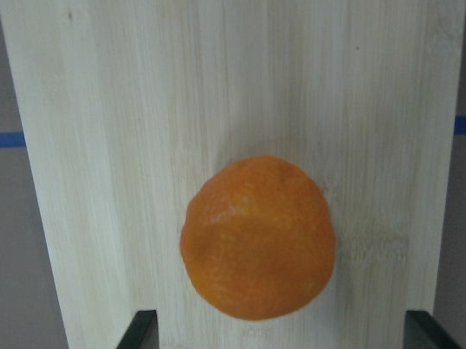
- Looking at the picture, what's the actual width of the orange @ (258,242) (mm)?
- about 70 millimetres
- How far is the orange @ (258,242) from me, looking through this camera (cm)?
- about 16.3 centimetres
